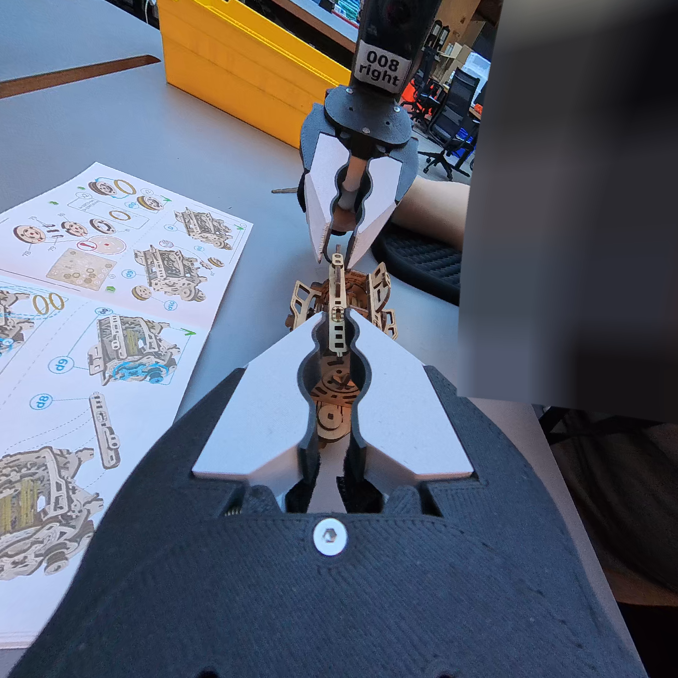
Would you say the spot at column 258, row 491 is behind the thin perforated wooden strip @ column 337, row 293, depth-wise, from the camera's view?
no
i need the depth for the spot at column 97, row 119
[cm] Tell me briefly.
The z-distance from the camera to the spot at column 97, row 119 is 29.5 centimeters.
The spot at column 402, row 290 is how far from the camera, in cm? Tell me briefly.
From the lens, the spot at column 402, row 290 is about 34.4 centimeters away.
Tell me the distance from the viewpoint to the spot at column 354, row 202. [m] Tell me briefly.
The depth of the spot at column 354, row 202 is 0.262 meters.
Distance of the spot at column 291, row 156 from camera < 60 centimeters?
yes
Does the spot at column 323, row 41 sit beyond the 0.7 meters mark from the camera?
yes
